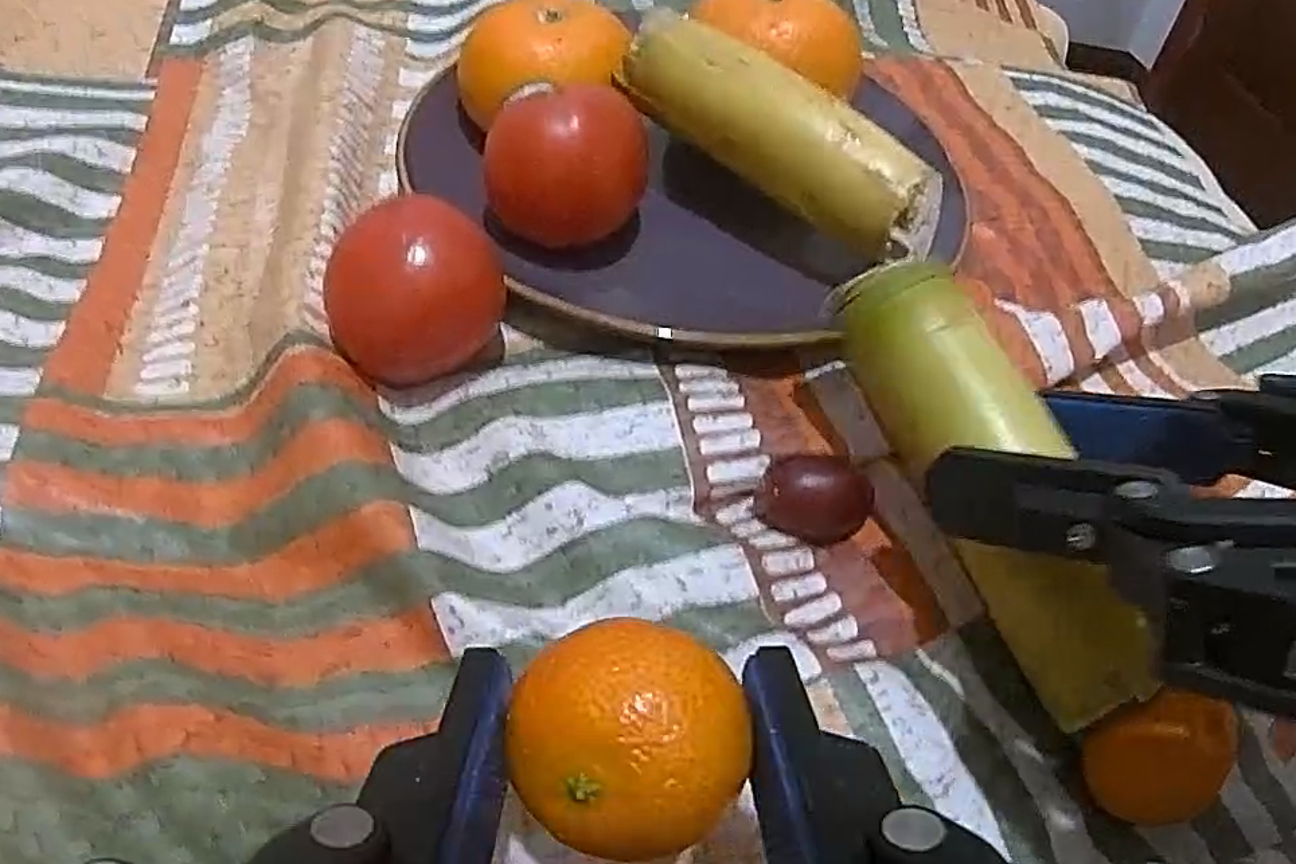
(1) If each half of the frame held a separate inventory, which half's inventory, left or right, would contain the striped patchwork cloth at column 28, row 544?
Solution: left
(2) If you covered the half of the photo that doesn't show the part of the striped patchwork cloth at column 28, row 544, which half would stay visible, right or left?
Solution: left
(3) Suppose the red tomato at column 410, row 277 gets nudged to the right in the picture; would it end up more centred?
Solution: yes
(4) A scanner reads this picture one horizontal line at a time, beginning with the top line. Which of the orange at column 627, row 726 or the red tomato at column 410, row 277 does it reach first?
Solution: the red tomato
